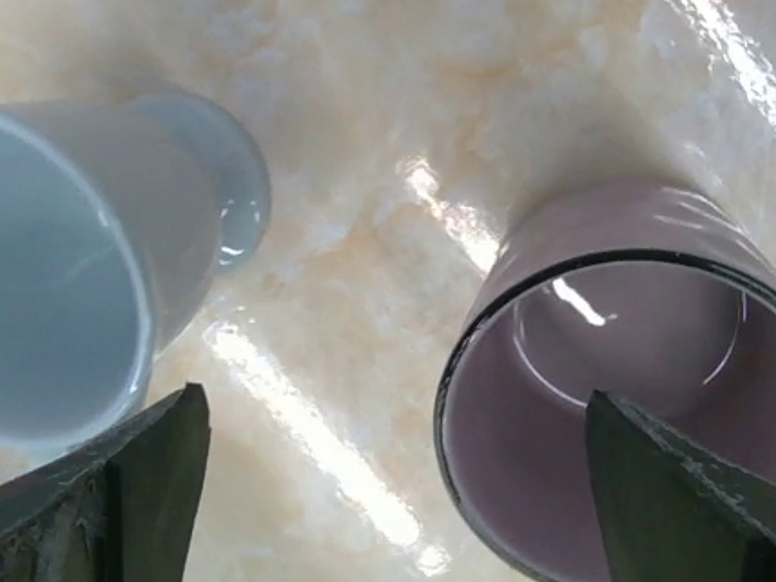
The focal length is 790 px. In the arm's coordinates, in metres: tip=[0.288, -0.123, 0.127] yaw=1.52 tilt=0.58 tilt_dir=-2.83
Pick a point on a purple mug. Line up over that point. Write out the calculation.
Purple mug: pixel (633, 307)
Where the gripper would land: (481, 252)
Offset right in the image ~ 0.050 m
Offset up in the image ~ -0.013 m
Image right, in the arm's axes = (cos(yaw), sin(yaw)) = (cos(1.52), sin(1.52)) = (0.051, 0.999)
Image up, in the arm's axes = (-sin(yaw), cos(yaw)) = (-0.999, 0.051)
Move = offset right * image right + offset up * image up = 0.050 * (0.051, 0.999) + (-0.013) * (-0.999, 0.051) = (0.016, 0.049) m
Goal = tip + move = (0.288, -0.123) + (0.016, 0.049) = (0.304, -0.074) m
Distance to move = sqrt(0.016**2 + 0.049**2) = 0.052 m
Lined up to begin with (within 0.02 m)? 0.052 >= 0.02, so no
